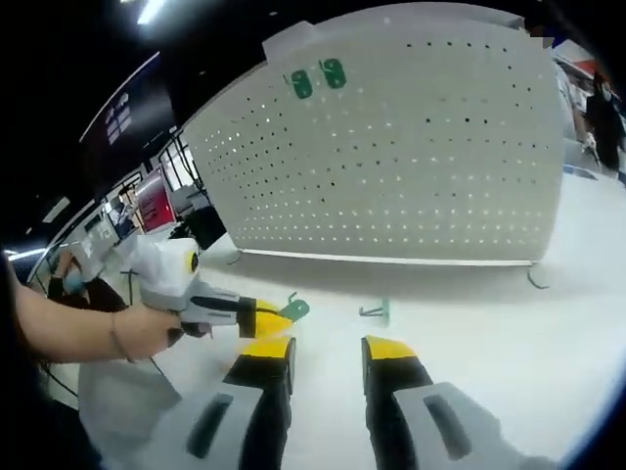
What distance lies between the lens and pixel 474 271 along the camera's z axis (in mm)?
273

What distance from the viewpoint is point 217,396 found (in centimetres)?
4.5

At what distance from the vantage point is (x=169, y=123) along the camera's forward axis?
17.09 inches

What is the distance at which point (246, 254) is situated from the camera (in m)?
0.532

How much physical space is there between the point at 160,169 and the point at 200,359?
2.215 ft

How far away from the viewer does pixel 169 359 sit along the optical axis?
0.899 feet

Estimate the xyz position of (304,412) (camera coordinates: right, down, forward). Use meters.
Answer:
(-0.025, 0.202, 0.180)

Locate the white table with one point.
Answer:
(548, 352)

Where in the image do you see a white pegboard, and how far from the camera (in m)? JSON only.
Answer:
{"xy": [411, 147], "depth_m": 0.231}

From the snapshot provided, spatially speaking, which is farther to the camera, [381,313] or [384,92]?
[381,313]

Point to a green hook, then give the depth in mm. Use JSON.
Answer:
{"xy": [294, 310], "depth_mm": 244}

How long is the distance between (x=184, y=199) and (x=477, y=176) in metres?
4.097

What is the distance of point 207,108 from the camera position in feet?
0.994

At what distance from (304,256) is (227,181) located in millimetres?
240

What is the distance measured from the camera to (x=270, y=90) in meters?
0.248

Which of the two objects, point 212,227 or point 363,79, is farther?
point 212,227

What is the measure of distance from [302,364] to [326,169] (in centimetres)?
28.2

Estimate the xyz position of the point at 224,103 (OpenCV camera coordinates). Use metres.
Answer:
(-0.187, -0.253, 0.286)

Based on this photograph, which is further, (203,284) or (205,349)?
(205,349)

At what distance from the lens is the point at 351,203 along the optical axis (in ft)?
1.052
